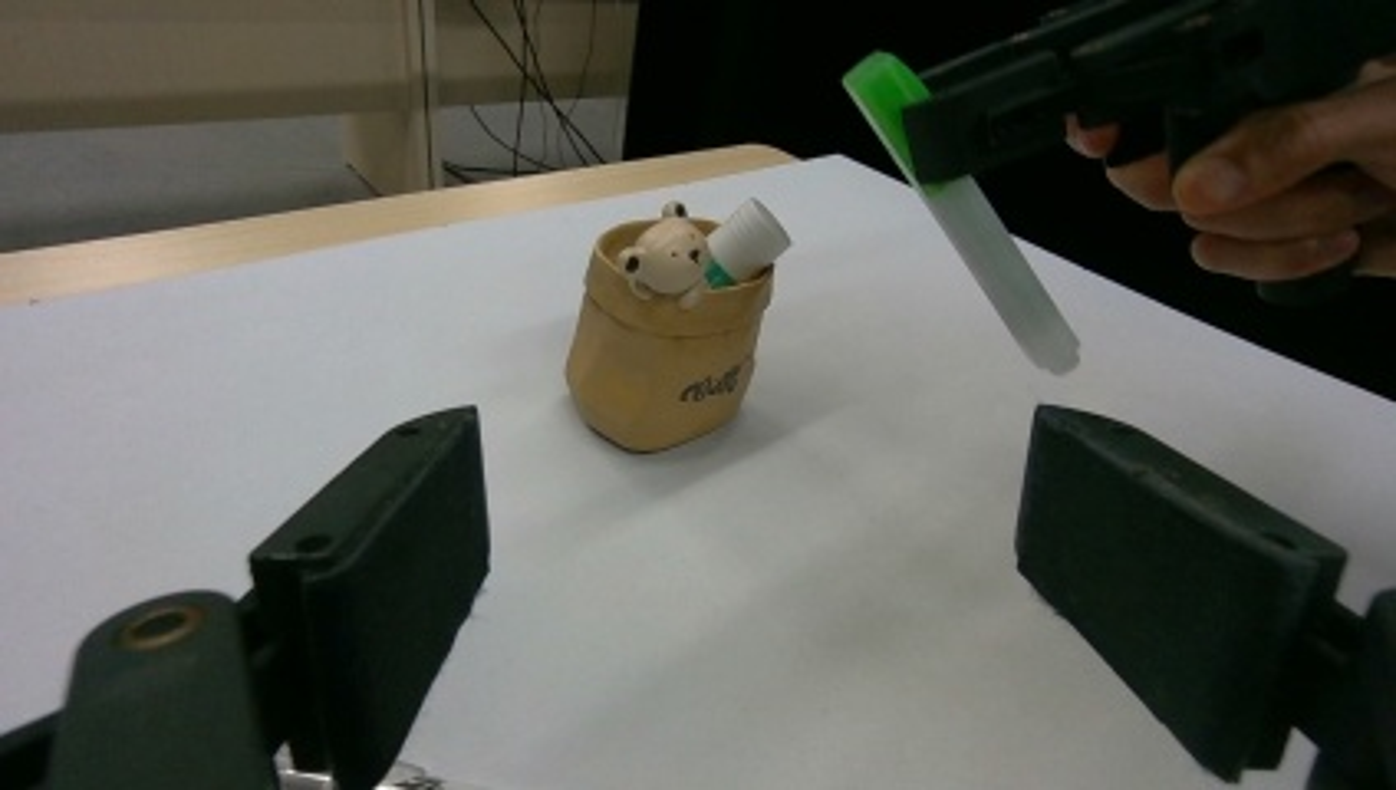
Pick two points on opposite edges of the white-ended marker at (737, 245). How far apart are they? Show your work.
True span ≈ 2.6 cm
Opposite edges: (719, 224), (760, 271)
Span in the image = √((760 − 719)² + (271 − 224)²) = 62 px
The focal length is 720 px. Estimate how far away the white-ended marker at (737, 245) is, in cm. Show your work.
Depth = focal length × true span ÷ span in the image = 720 × 2.6 ÷ 62 = 30.2 cm
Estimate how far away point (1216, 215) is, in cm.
21.6
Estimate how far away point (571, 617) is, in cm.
23.8
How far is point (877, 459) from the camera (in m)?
0.330
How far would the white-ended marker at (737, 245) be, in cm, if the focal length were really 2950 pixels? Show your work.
Depth = focal length × true span ÷ span in the image = 2950 × 2.6 ÷ 62 = 123.7 cm
